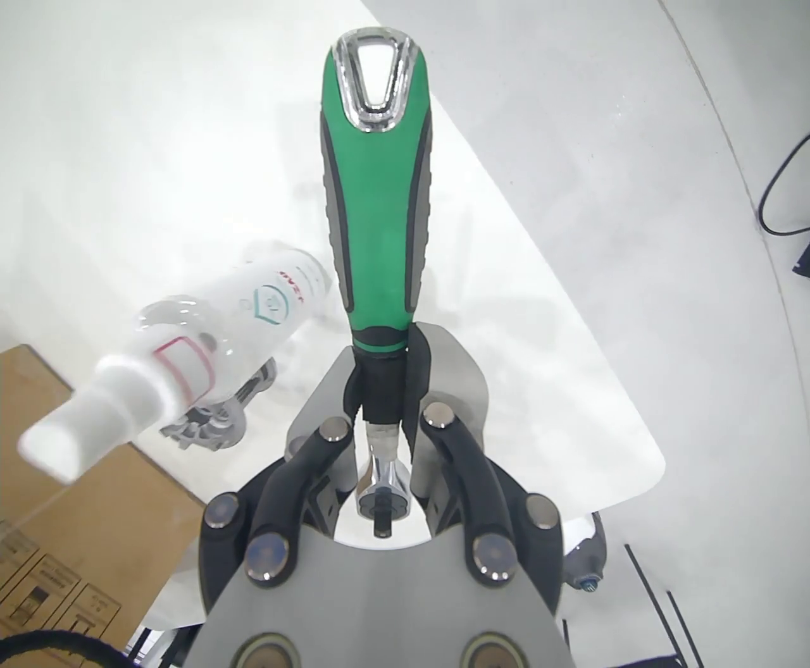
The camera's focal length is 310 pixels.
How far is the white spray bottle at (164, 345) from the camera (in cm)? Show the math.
Actual size ≈ 3.4 cm
Opposite edges: (145, 308), (196, 405)
Size in the image = √((196 − 145)² + (405 − 308)²) = 110 px
Depth = focal length × actual size ÷ size in the image = 310 × 3.4 ÷ 110 = 9.6 cm
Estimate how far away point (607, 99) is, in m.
0.613
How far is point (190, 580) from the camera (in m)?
0.383
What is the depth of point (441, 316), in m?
0.181
